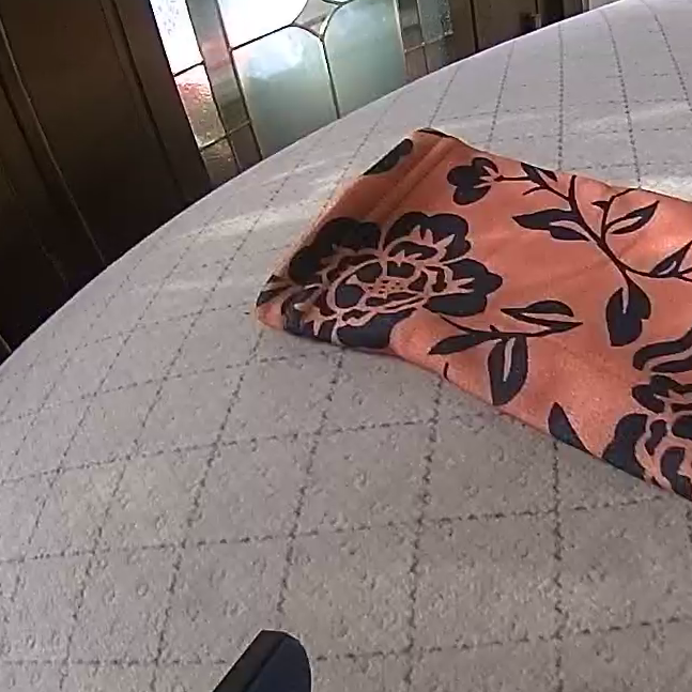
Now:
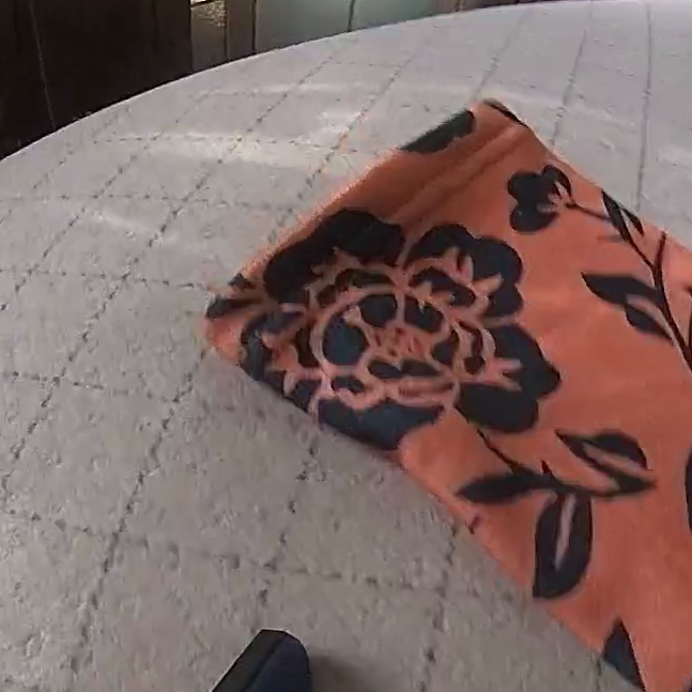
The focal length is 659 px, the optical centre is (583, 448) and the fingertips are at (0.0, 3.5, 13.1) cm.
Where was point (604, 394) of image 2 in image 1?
[537, 281]
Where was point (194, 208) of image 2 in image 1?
[239, 261]
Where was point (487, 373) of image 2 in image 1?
[448, 289]
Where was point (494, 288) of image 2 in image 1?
[449, 242]
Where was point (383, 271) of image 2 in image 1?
[369, 252]
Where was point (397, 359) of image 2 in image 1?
[384, 294]
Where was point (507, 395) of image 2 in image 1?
[463, 296]
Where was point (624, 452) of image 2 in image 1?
[554, 310]
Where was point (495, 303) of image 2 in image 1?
[451, 250]
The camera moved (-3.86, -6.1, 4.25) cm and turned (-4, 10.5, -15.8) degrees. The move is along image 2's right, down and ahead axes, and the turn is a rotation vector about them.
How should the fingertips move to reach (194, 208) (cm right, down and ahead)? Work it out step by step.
In image 1: (239, 261)
Lens distortion: too large to triangulate
Estimated depth ≈ 15.2 cm
Right of the camera ≈ -10.9 cm
Down from the camera ≈ -6.7 cm
From the fingertips = (right, down, depth) − fingertips = (-10.9, -6.7, 15.2) − (0.0, 3.5, 13.1) = (-10.9, -10.2, 2.1) cm
Between the fingers? no
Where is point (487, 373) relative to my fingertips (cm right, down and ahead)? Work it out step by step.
In image 1: (448, 289)
Lens distortion: small
Without the rotation = (448, 289) rotated by (4, -10.5, 15.8) degrees = (373, 180)
Disparity in y = 180 − 373 = -193 px
Pixels from centre = 180 − 448 = -268 px
Depth = (focal length × move down − pixels from centre × move ahead) ÷ disparity = (659 × (-6.1) − (-268) × 4.25) ÷ (-193) = (-4019.9 − (-1139)) ÷ (-193) = -2880.9 ÷ (-193) = 14.9 cm
Right of the camera = (x − centre x) × depth ÷ focal length = (487 − 583) × 14.9 ÷ 659 = -2.2 cm
Down from the camera = (y − centre y) × depth ÷ focal length = (373 − 448) × 14.9 ÷ 659 = -1.7 cm
From the fingertips = (right, down, depth) − fingertips = (-2.2, -1.7, 14.9) − (0.0, 3.5, 13.1) = (-2.2, -5.2, 1.8) cm
Between the fingers? no
